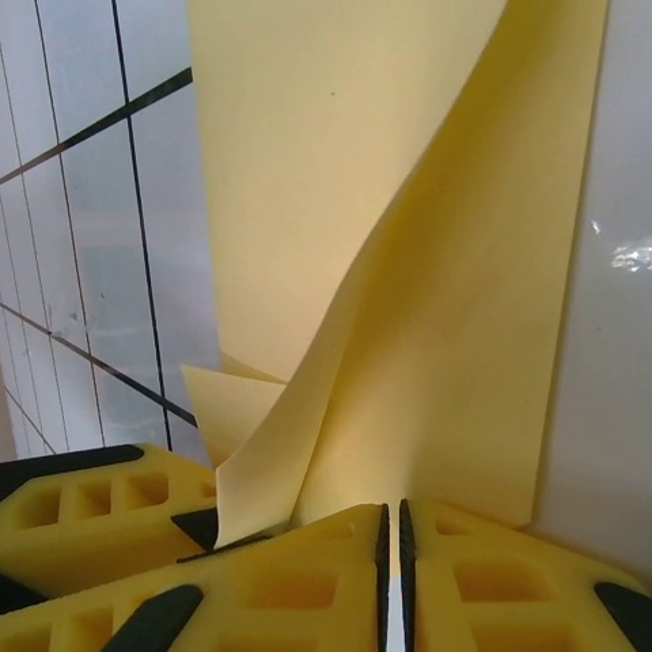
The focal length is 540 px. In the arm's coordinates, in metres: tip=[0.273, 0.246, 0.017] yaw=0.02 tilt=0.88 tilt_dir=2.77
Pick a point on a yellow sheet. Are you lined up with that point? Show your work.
Yellow sheet: pixel (413, 394)
Going straight down, the gripper lands at: (420, 517)
Gap right in the image ≈ -0.001 m
Gap up in the image ≈ 0.024 m
Image right, in the arm's axes = (cos(yaw), sin(yaw)) = (cos(0.02), sin(0.02)) = (1.000, 0.020)
Image up, in the arm's axes = (-sin(yaw), cos(yaw)) = (-0.020, 1.000)
Move = gap right * image right + gap up * image up = -0.001 * (1.000, 0.020) + 0.024 * (-0.020, 1.000) = (-0.001, 0.024) m
New position = tip + move = (0.273, 0.246) + (-0.001, 0.024) = (0.272, 0.270) m
Distance to move = sqrt((-0.001)^2 + 0.024^2) = 0.024 m
Lined up (within 0.02 m)? 0.024 >= 0.02, so no
